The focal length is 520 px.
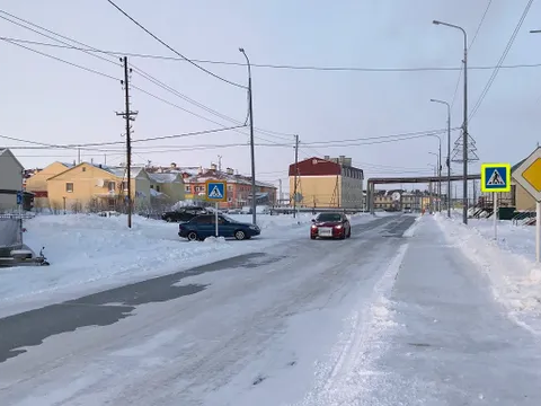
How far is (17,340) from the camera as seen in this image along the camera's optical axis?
713 cm

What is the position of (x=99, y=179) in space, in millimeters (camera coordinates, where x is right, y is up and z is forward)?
(-25840, 3498, 80945)

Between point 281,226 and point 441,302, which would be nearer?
point 441,302

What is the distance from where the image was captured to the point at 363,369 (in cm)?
533

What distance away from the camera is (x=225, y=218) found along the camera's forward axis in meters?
28.8

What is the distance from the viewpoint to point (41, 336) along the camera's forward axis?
7.32 m

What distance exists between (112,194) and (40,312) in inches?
2882

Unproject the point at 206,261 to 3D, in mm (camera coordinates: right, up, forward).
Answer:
(-2096, -1918, 17454)

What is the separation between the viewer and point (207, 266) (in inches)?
622

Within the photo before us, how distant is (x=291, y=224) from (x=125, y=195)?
125 ft

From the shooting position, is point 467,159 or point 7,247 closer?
point 7,247

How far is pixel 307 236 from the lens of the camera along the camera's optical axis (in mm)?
30291

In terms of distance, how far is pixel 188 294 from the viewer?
1070 centimetres

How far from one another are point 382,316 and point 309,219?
45.3m

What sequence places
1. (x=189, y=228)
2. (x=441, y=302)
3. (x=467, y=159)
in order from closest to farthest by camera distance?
(x=441, y=302), (x=189, y=228), (x=467, y=159)

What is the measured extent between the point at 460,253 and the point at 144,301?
12820 mm

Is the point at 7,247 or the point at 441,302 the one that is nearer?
the point at 441,302

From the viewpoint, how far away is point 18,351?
657 cm

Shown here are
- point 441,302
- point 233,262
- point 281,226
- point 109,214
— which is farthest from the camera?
point 109,214

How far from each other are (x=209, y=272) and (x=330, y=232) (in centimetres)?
1312

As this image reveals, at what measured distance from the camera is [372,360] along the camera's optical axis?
222 inches

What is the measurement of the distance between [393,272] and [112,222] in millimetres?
24080

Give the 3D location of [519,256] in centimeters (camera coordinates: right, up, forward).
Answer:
(632, -136, 1305)
